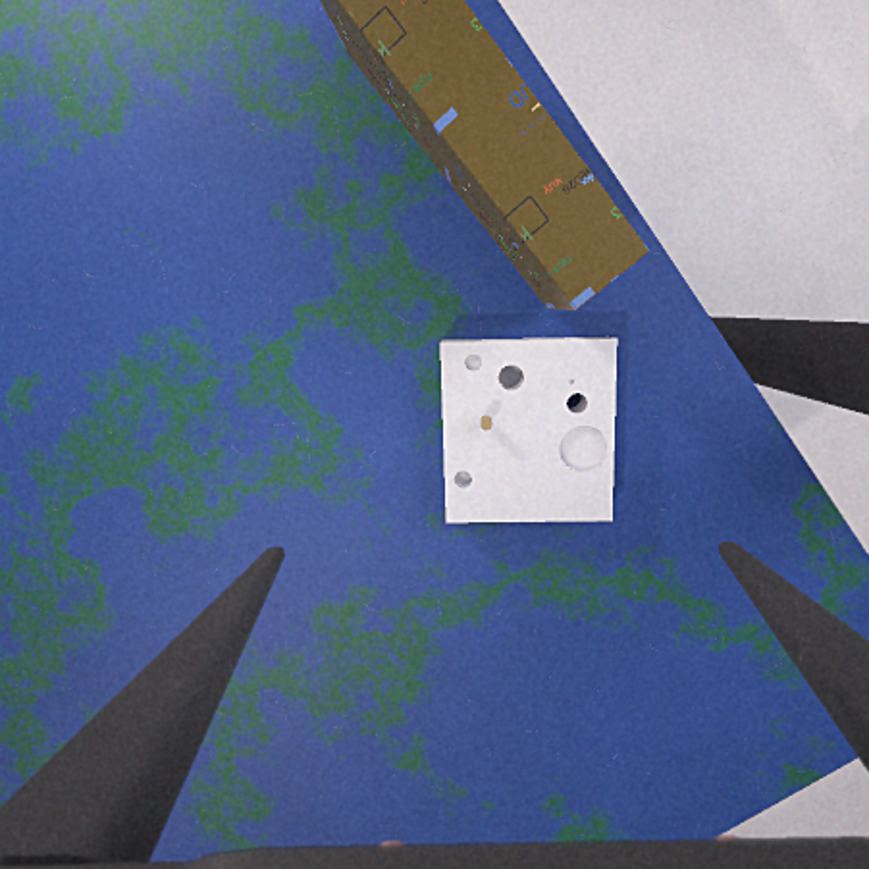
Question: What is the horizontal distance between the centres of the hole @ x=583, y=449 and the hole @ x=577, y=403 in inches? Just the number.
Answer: 1.5

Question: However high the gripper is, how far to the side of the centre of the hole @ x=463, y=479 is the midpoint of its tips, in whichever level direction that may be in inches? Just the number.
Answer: 3.6

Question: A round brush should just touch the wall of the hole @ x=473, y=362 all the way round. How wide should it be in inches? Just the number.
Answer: 0.5

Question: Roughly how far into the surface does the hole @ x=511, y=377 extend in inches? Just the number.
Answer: 0.8

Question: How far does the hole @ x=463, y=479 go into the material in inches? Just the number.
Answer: 0.3

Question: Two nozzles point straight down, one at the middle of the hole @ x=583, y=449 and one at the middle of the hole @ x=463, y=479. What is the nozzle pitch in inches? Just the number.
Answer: 4.1

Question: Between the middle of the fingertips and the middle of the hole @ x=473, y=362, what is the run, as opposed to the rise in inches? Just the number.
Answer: 0.6

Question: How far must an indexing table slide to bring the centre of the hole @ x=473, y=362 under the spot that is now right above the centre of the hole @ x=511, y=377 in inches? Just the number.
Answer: 1.3

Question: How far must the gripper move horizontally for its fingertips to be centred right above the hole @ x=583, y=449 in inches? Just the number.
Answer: 4.0

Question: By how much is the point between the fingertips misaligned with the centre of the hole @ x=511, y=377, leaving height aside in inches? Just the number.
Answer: 0.8

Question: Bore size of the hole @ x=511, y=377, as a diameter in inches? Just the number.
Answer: 0.8

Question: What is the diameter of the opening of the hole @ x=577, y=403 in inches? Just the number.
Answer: 0.7

